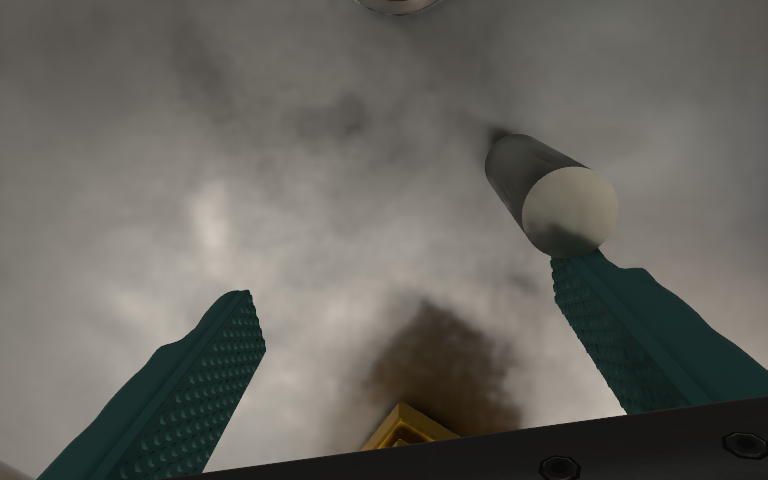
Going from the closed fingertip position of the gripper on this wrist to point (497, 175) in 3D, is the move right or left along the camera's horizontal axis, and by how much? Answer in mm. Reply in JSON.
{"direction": "right", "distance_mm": 35}

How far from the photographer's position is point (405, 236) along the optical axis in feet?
0.780

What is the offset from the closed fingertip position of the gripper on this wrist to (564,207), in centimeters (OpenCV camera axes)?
(4.4, -2.8, -3.5)

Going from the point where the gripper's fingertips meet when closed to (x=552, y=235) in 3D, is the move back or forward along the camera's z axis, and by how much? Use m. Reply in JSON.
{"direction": "back", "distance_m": 0.033}

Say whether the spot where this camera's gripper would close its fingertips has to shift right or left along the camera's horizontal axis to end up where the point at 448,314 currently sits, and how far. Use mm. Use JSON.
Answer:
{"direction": "right", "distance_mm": 23}

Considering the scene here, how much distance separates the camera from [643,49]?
0.211 metres

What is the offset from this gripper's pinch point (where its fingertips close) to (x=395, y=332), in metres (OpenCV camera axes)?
(-0.001, 0.024, 0.067)

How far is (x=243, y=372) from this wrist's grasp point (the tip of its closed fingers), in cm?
5.6

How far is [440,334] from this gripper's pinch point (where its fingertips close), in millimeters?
73

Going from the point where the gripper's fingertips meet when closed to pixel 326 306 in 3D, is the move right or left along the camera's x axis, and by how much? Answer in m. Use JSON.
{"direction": "left", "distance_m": 0.032}

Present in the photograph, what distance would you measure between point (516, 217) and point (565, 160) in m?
0.021

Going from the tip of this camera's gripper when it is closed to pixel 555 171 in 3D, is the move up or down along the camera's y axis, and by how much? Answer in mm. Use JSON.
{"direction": "up", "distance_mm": 37}

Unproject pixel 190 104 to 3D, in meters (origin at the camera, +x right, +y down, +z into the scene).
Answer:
(-0.080, -0.056, 0.225)

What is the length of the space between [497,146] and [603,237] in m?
0.076

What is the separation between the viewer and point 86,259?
248 mm

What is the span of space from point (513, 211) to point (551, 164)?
1.9 centimetres

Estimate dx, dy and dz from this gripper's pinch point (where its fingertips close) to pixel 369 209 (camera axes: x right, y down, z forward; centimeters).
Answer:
(-1.2, -3.2, 5.0)

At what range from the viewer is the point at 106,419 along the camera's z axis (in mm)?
118

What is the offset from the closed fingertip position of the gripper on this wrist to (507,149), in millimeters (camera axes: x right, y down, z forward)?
(40, -52, 16)

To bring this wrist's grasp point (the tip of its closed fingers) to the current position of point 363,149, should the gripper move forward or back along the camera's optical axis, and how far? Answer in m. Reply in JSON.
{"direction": "forward", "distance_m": 0.043}
